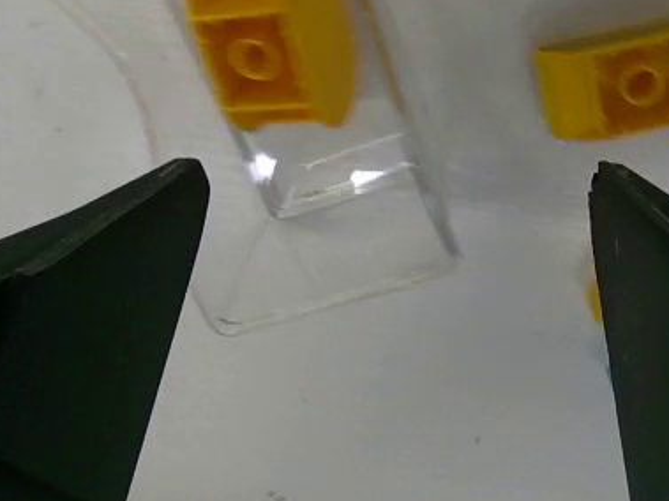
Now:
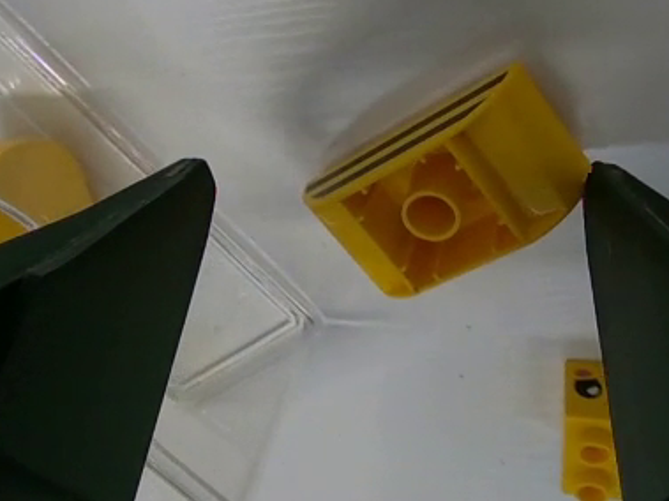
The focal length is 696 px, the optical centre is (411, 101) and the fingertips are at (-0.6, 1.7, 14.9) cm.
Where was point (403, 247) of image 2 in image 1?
[608, 103]
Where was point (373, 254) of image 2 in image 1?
[576, 104]
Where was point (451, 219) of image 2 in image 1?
[652, 91]
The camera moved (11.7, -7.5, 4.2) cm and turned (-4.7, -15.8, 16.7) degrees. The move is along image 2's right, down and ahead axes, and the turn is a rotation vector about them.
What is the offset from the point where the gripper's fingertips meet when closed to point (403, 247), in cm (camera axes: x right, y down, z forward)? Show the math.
Match in image 1: (608, 103)
Lens distortion: small
With the camera's turn undone = (608, 103) rotated by (4.7, 15.8, -16.7) degrees = (820, -52)
Shift in x = 820 - 403 = 417 px
Pixels from centre = 820 - 411 = 409 px
Depth = (focal length * move right - pixels from centre * move ahead) / shift = (696 * 11.7 - 409 * 4.2) / 417 = (8143.2 - 1717.8) / 417 = 6425.4 / 417 = 15.4 cm
Right of the camera = (x - centre x) * depth / focal length = (403 - 411) * 15.4 / 696 = -0.2 cm
Down from the camera = (y - centre y) * depth / focal length = (247 - 101) * 15.4 / 696 = 3.2 cm
Offset = (right, down, depth) - fingertips = (-0.2, 3.2, 15.4) - (-0.6, 1.7, 14.9) = (0.4, 1.5, 0.5) cm
Would closing now pinch that exact spot? maybe
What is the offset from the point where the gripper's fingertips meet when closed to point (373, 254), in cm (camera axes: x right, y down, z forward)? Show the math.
Match in image 1: (576, 104)
Lens distortion: small
With the camera's turn undone = (576, 104) rotated by (4.7, 15.8, -16.7) degrees = (782, -39)
Shift in x = 782 - 373 = 409 px
Pixels from centre = 782 - 411 = 371 px
Depth = (focal length * move right - pixels from centre * move ahead) / shift = (696 * 11.7 - 371 * 4.2) / 409 = (8143.2 - 1558.2) / 409 = 6585 / 409 = 16.1 cm
Right of the camera = (x - centre x) * depth / focal length = (373 - 411) * 16.1 / 696 = -0.9 cm
Down from the camera = (y - centre y) * depth / focal length = (254 - 101) * 16.1 / 696 = 3.5 cm
Offset = (right, down, depth) - fingertips = (-0.9, 3.5, 16.1) - (-0.6, 1.7, 14.9) = (-0.3, 1.8, 1.2) cm
Would closing now pinch that exact spot? no
